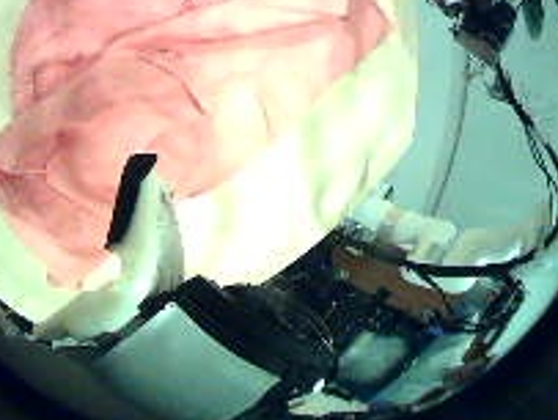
real distance pixel [265, 256] to pixel [336, 12]:
0.42 metres
camera depth of pixel [303, 141]:
0.32 metres
front-most of pixel [235, 45], pixel [64, 42]:
pixel [64, 42]
Euclidean distance pixel [394, 196] to pixel [235, 45]:
1.72 metres
camera-to-pixel [265, 256] distance:
0.44 metres
depth order pixel [314, 105] vs pixel [394, 196] - farther:
pixel [394, 196]
distance camera to pixel [336, 12]:
0.16 metres
pixel [64, 42] to pixel [303, 141] dist:
0.32 metres
